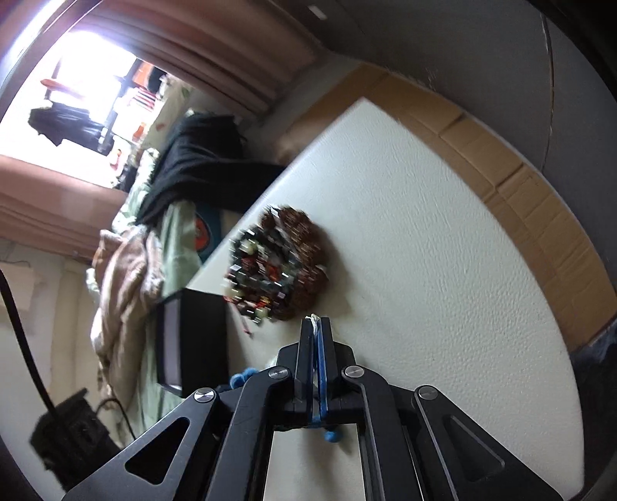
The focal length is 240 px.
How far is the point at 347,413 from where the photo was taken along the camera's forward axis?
6.6cm

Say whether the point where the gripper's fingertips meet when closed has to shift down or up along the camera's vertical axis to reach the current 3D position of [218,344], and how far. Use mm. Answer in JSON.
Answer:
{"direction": "down", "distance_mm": 45}

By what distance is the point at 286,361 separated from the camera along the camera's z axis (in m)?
0.10

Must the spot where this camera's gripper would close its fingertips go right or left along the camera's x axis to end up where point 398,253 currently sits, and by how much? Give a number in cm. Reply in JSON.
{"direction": "right", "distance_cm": 5.0}

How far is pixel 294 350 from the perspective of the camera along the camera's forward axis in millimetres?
101

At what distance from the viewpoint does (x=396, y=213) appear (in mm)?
139

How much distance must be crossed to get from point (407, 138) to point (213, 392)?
0.596ft

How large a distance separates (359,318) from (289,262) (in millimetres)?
69

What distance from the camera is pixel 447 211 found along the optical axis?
0.12 m

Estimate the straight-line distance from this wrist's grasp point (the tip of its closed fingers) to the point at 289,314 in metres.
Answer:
0.04

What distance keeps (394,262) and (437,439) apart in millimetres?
104

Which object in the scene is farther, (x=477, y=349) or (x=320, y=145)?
(x=320, y=145)

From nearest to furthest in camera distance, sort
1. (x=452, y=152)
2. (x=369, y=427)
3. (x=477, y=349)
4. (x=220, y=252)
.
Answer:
(x=369, y=427) → (x=477, y=349) → (x=220, y=252) → (x=452, y=152)

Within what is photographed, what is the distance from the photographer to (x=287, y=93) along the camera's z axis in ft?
3.83

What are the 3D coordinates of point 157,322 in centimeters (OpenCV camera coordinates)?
(-20.1, 7.4, 25.6)

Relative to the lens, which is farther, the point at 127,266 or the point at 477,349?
the point at 127,266

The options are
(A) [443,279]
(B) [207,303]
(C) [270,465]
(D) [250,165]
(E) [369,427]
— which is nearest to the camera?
(E) [369,427]

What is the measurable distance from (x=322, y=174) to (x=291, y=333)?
13.2cm

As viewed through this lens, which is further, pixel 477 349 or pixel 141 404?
pixel 141 404

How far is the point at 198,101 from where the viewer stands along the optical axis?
3.529ft

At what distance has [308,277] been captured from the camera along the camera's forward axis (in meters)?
0.16

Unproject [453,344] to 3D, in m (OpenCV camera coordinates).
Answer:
(0.072, 0.041, 0.102)

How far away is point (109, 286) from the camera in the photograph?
1.505 ft

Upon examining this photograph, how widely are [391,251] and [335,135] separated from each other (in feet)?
0.41

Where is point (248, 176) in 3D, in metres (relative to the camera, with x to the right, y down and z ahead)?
(-0.211, -0.298, 0.737)

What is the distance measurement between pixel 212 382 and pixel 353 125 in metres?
0.27

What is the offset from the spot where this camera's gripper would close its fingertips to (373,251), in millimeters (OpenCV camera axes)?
(38, -45, 17)
